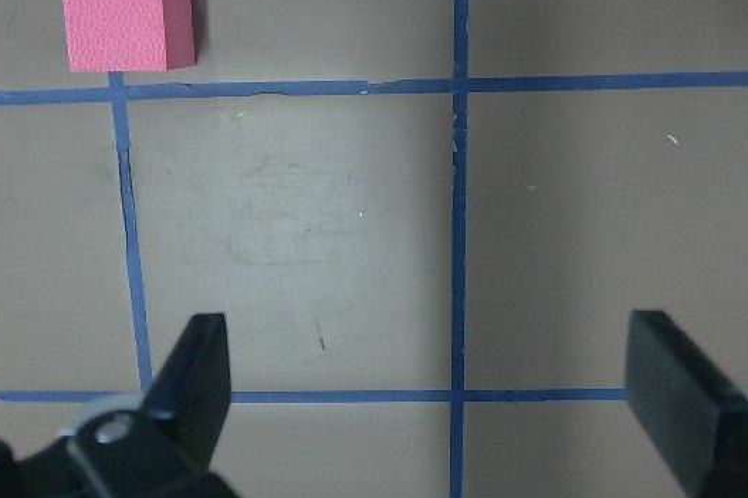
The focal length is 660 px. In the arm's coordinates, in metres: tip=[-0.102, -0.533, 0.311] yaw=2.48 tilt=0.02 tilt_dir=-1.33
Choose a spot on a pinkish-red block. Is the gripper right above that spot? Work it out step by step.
Pinkish-red block: at (127, 19)
Spot straight below the gripper: (411, 130)
Offset right in the picture ≈ -0.167 m
Offset up in the picture ≈ 0.076 m
Picture right, in the arm's axes = (cos(yaw), sin(yaw)) = (cos(2.48), sin(2.48)) = (-0.789, 0.614)
Picture up, in the arm's axes = (-sin(yaw), cos(yaw)) = (-0.614, -0.789)
Move = offset right * picture right + offset up * picture up = -0.167 * (-0.789, 0.614) + 0.076 * (-0.614, -0.789) = (0.085, -0.163) m
New position = tip + move = (-0.102, -0.533) + (0.085, -0.163) = (-0.017, -0.696) m
Distance to move = sqrt(0.085^2 + (-0.163)^2) = 0.184 m
Lined up (within 0.02 m)? 0.184 >= 0.02, so no
